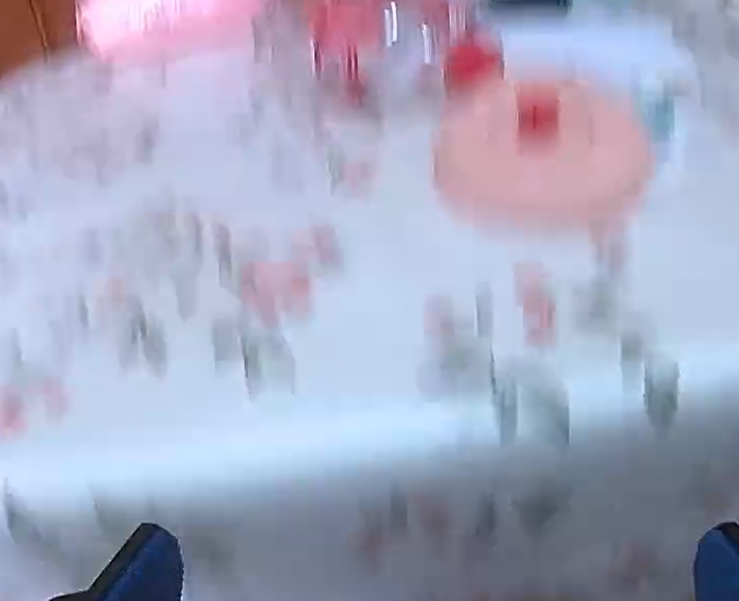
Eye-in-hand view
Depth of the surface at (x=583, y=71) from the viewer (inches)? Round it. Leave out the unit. 14
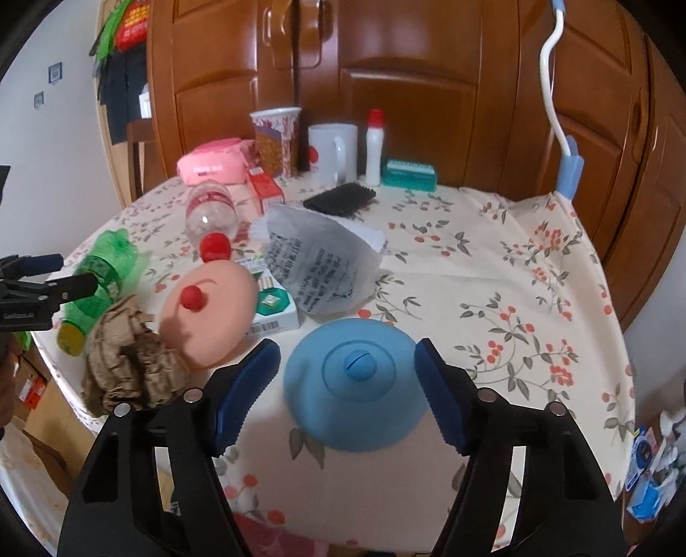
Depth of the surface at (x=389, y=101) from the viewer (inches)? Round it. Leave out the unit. 15
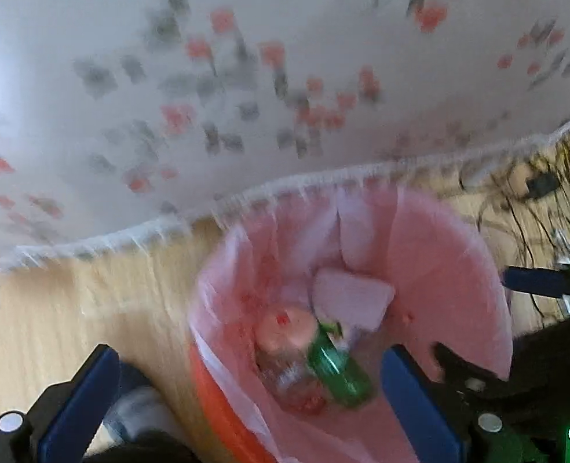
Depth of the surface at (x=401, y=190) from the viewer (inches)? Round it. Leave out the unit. 13
